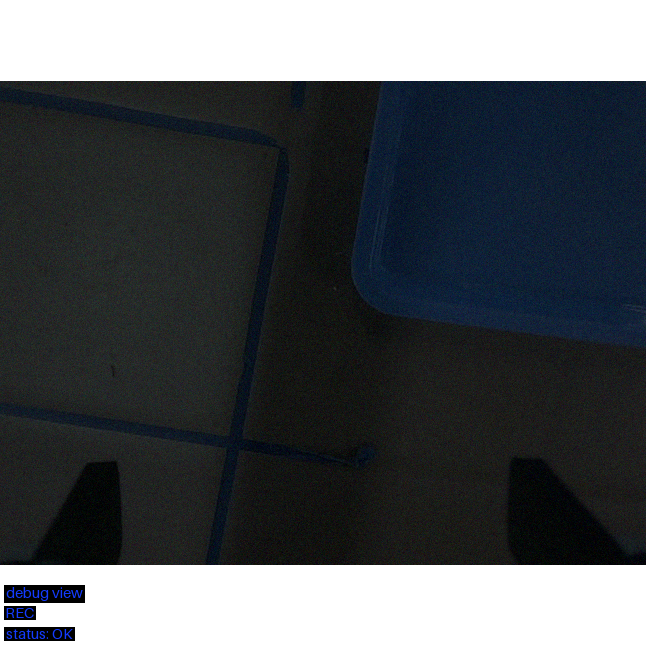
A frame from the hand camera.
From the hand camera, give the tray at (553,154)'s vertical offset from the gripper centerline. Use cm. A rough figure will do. up 9
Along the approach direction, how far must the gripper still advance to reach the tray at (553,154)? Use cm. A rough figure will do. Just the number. 31
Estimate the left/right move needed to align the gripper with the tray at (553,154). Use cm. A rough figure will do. right 19
